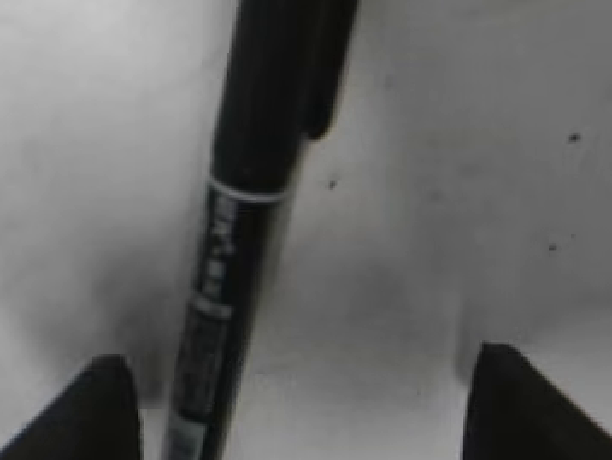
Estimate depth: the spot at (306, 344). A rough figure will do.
13 cm.
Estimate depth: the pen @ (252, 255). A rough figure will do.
11 cm.
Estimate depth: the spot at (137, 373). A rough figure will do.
13 cm.
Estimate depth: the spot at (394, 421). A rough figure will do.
14 cm.
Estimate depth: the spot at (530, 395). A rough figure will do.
10 cm.
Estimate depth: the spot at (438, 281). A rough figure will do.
12 cm.
